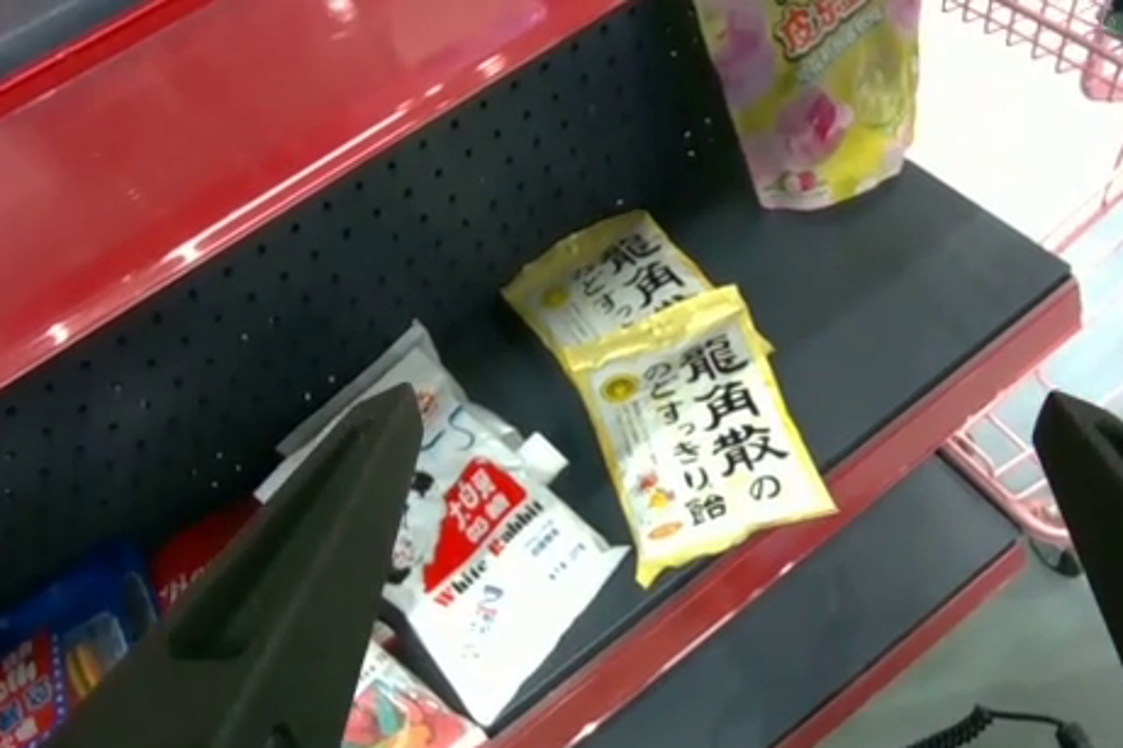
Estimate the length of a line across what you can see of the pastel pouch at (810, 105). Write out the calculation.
Physical size ≈ 14.6 cm
Opposite edges: (727, 105), (914, 105)
Apparent size = 914 - 727 = 187 px
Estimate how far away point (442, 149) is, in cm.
53.9
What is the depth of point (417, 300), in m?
0.603
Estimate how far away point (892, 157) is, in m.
0.624
